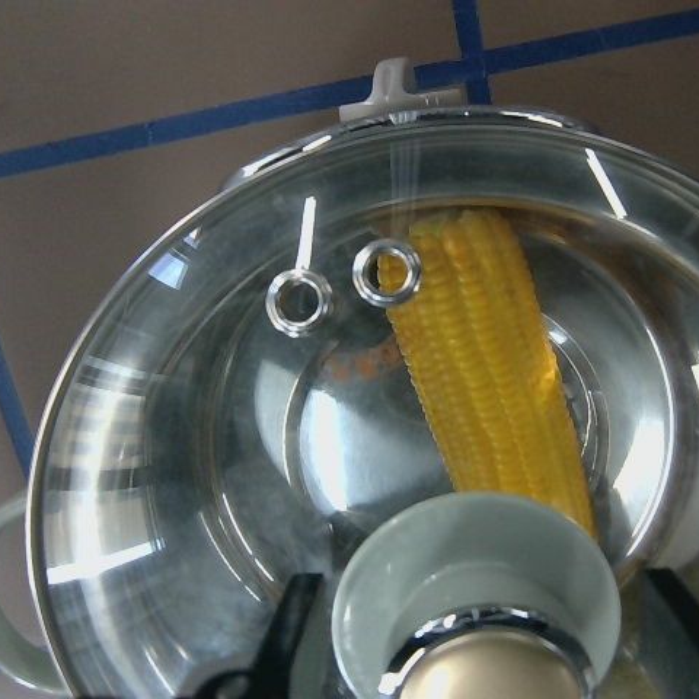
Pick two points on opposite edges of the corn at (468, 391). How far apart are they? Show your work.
Actual size ≈ 4.9 cm
Endpoints: (421, 406), (556, 365)
Size in the image = sqrt((556 - 421)^2 + (406 - 365)^2) = 141 px
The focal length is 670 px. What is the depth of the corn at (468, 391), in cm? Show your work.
Depth = focal length * actual size / size in the image = 670 * 4.9 / 141 = 23.3 cm
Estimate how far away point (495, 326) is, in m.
0.217
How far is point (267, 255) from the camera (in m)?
0.186
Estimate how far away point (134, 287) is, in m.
0.174
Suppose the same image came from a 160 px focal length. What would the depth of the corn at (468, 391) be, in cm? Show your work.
Depth = focal length * actual size / size in the image = 160 * 4.9 / 141 = 5.6 cm
